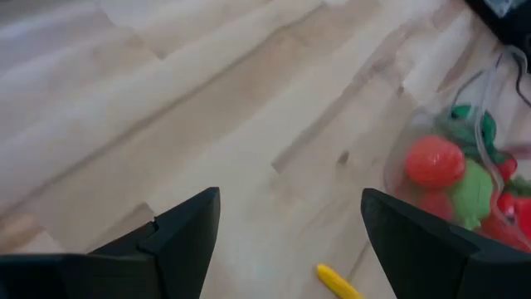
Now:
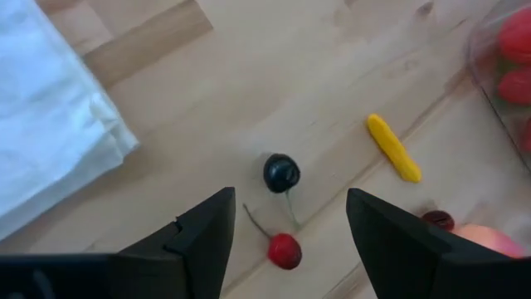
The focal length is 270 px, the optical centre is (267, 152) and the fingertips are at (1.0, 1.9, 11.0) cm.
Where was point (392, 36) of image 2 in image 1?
[322, 188]
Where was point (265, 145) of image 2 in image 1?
out of view
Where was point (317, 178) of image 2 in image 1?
out of view
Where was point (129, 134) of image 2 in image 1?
out of view
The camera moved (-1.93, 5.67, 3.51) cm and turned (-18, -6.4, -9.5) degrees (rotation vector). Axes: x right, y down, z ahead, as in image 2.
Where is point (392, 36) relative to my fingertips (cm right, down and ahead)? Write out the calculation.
Same point in image 1: (322, 188)
Lens distortion: small
With the camera's turn undone = (322, 188) rotated by (18, 6.4, 9.5) degrees = (355, 114)
Disparity in y = 114 - 36 = 78 px
Pixels from centre = 114 - 152 = -38 px
Depth = (focal length * move down - pixels from centre * move ahead) / disparity = (270 * 5.67 - (-38) * 3.51) / 78 = (1530.9 - (-133.38)) / 78 = 1664.28 / 78 = 21.3 cm
Right of the camera = (x - centre x) * depth / focal length = (392 - 267) * 21.3 / 270 = 9.9 cm
Down from the camera = (y - centre y) * depth / focal length = (36 - 152) * 21.3 / 270 = -9.2 cm
Offset = (right, down, depth) - fingertips = (9.9, -9.2, 21.3) - (1.0, 1.9, 11.0) = (8.9, -11.1, 10.3) cm
If I closed now, would that point be between the fingertips? no
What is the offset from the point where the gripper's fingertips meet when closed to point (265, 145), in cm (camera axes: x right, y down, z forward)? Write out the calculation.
Same point in image 1: out of view, so can't triangulate
Estimated depth ~ 18.0 cm
Right of the camera = (x - centre x) * depth / focal length = (265 - 267) * 18.0 / 270 = -0.1 cm
Down from the camera = (y - centre y) * depth / focal length = (145 - 152) * 18.0 / 270 = -0.5 cm
Offset = (right, down, depth) - fingertips = (-0.1, -0.5, 18.0) - (1.0, 1.9, 11.0) = (-1.1, -2.4, 7.0) cm
If I closed now, would that point be between the fingertips? no
